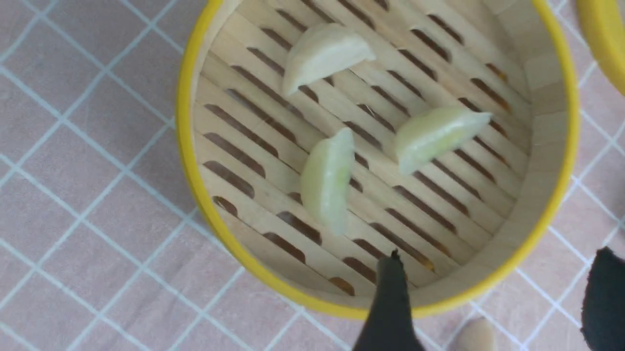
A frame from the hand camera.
- range to the spot at (180, 334): 0.282 meters
- farther from camera (the spot at (475, 269) vs the steamer at pixel (193, 161)): the spot at (475, 269)
- the steamer at pixel (193, 161) / the spot at (65, 270) distance: 0.124 meters
- the spot at (156, 243) camera distance: 0.278 meters
